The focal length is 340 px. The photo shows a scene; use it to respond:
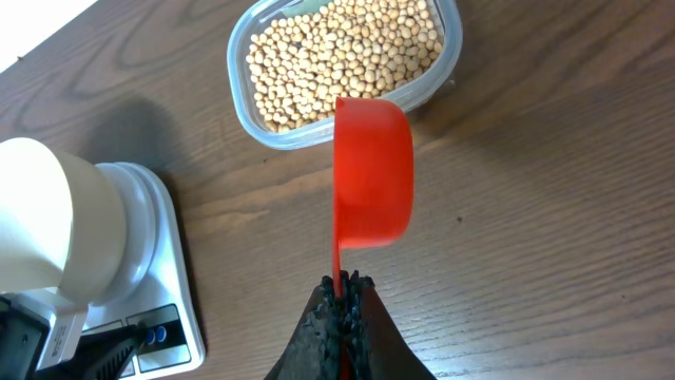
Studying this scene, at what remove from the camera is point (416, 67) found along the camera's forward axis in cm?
22.7

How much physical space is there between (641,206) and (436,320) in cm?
15.2

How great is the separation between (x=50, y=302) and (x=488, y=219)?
30.4 centimetres

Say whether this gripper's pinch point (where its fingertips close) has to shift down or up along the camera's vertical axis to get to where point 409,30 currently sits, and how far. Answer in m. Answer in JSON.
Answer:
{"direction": "up", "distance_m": 0.143}

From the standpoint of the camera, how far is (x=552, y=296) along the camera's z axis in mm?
226

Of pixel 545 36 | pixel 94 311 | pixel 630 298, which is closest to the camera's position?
pixel 630 298

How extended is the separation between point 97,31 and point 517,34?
485 mm

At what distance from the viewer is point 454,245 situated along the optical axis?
253 millimetres

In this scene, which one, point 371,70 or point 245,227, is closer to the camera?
point 371,70

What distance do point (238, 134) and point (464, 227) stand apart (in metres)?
0.22

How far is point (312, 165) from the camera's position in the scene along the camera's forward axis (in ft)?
0.99

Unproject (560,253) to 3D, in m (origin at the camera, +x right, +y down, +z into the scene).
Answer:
(0.152, 0.044, 0.227)

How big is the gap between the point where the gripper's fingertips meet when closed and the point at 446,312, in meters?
0.18

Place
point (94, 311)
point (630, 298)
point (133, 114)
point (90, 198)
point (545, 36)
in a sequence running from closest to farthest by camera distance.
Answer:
1. point (630, 298)
2. point (545, 36)
3. point (90, 198)
4. point (94, 311)
5. point (133, 114)

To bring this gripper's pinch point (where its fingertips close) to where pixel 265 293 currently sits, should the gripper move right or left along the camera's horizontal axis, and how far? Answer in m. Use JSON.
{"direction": "left", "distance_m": 0.061}

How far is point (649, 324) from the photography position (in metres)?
0.21

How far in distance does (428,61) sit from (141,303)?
33.0 cm

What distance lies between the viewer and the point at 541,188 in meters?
0.24

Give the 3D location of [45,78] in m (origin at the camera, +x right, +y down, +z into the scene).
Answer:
(-0.395, -0.151, 0.464)

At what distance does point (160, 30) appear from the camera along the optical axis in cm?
39.3

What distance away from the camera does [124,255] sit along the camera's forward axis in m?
0.32

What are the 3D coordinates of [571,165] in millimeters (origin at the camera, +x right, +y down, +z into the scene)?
(161, -16, 231)

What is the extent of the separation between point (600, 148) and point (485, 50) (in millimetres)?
106

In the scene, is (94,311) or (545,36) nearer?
(545,36)

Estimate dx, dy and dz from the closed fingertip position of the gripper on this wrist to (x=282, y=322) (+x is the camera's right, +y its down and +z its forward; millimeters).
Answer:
(-45, 81, 200)

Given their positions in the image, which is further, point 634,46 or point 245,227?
point 245,227

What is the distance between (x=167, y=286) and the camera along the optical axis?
12.48 inches
